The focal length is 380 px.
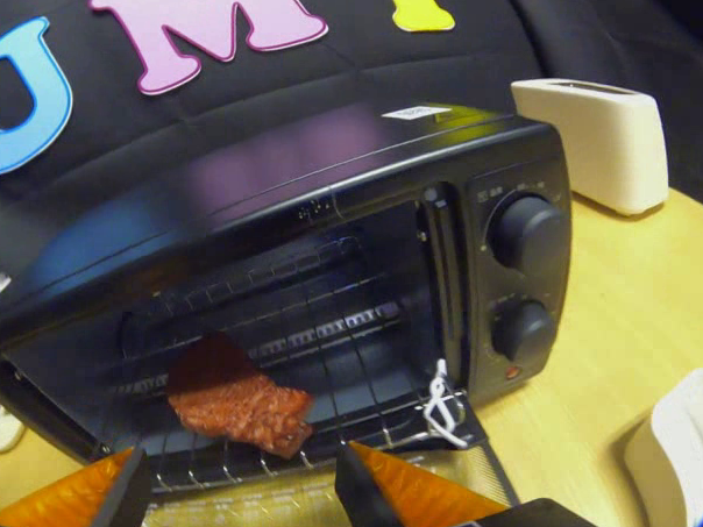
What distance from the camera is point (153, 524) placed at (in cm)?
18.4

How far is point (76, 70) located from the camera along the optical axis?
0.459m

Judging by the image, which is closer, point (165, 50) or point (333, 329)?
point (333, 329)

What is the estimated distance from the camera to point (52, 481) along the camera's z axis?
8.65 inches

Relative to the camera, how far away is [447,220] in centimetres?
14.8

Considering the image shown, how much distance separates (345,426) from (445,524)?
0.129 m

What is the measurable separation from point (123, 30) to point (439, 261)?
2.275 feet

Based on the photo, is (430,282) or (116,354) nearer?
(430,282)

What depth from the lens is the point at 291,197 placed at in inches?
5.06

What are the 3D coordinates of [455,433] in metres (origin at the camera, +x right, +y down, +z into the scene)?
(0.060, 0.096, 0.176)

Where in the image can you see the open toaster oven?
(295, 249)

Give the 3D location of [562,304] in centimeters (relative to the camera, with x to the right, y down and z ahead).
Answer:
(12.3, 2.2, 19.3)

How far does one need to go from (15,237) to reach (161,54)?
0.486 m

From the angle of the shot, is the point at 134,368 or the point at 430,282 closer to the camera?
the point at 430,282

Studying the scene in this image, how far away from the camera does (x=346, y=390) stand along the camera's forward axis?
23.2 centimetres

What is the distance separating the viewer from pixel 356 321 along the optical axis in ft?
0.897

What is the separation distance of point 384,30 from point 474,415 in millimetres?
746

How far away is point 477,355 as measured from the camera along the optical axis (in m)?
0.192
